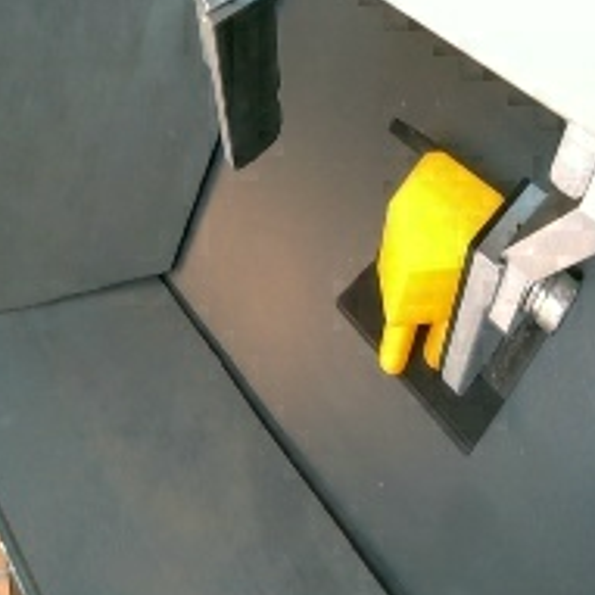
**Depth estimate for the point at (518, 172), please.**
Approx. 31.0 cm

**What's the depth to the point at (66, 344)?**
Approx. 47.2 cm

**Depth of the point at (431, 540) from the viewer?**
Approx. 35.3 cm

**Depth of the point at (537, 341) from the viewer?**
Approx. 30.0 cm

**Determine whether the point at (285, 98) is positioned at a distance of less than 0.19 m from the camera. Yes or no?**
No

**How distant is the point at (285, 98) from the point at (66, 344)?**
Approx. 26.9 cm

